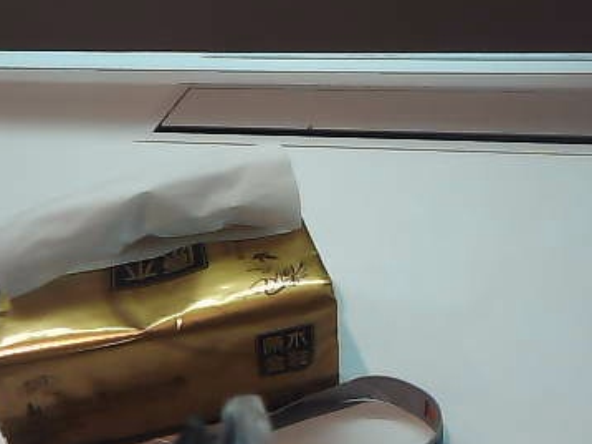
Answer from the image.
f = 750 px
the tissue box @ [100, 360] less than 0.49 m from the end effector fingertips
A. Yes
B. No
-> A
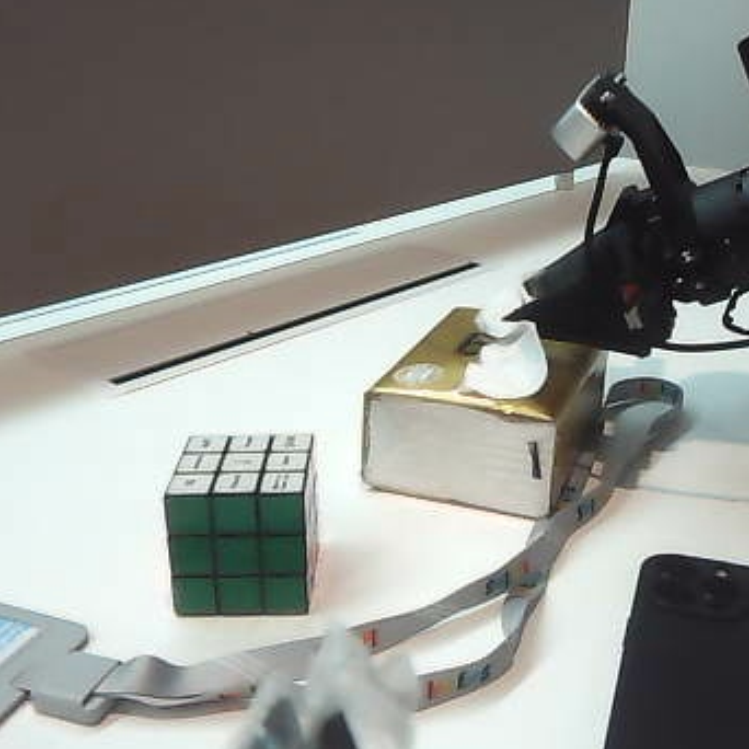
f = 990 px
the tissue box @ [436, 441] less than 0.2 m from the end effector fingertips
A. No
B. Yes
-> A
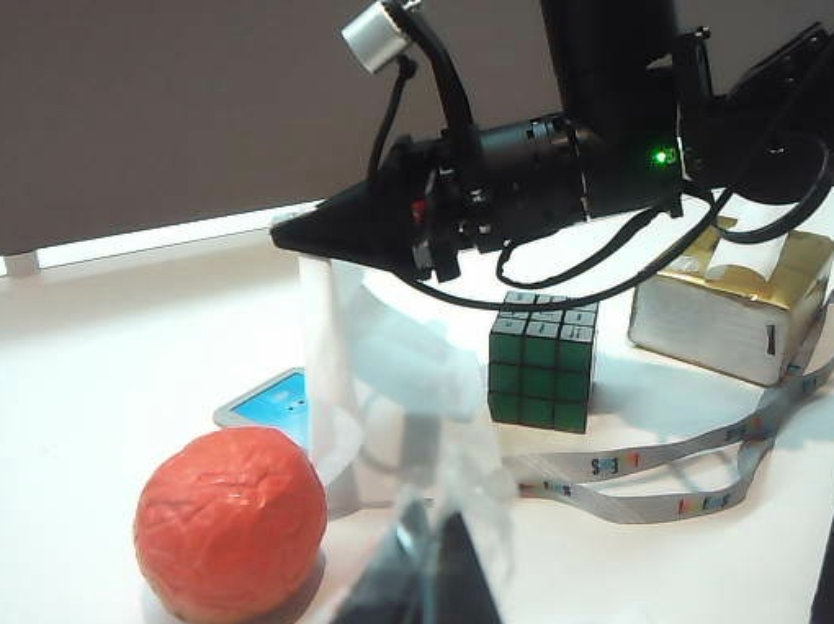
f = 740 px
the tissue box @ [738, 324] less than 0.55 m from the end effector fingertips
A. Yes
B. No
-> A
